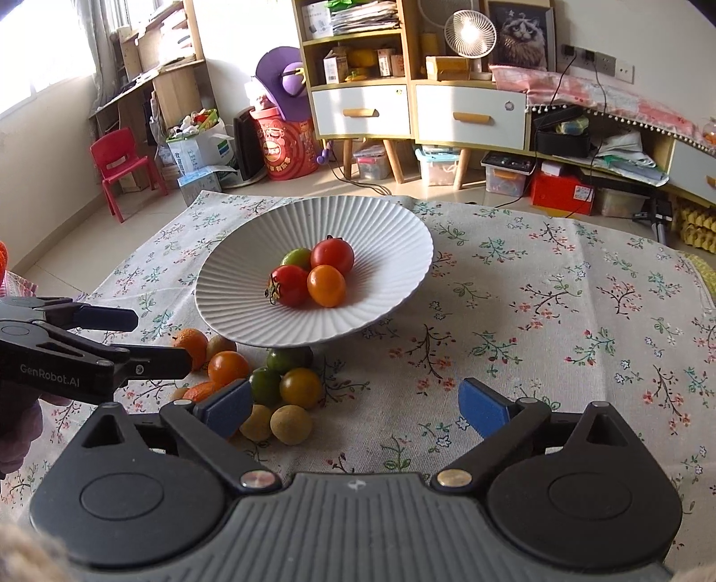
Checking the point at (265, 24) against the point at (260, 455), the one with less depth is the point at (260, 455).
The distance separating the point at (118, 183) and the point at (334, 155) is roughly 177 centimeters.
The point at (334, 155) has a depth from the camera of 128 centimeters.
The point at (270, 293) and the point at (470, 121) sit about 96 centimeters from each other.
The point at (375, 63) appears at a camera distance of 100 centimeters.
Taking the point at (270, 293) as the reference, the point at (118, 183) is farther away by 160 centimeters.
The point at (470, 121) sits 90 centimeters from the camera.
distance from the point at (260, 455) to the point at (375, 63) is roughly 129 centimeters
